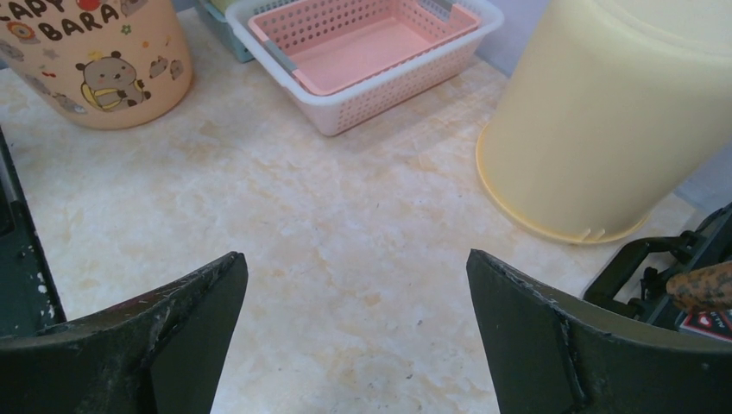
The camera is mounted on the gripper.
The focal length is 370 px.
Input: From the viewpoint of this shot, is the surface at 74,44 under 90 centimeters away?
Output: Yes.
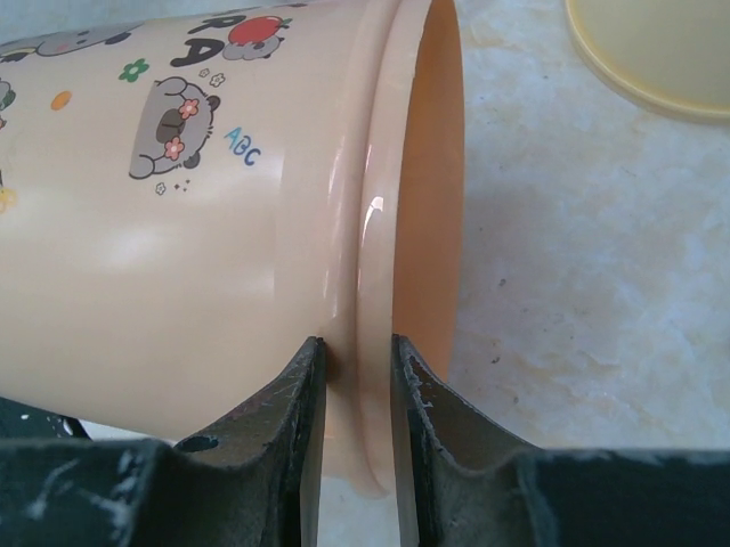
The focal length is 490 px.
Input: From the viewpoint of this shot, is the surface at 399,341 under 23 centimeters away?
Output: Yes.
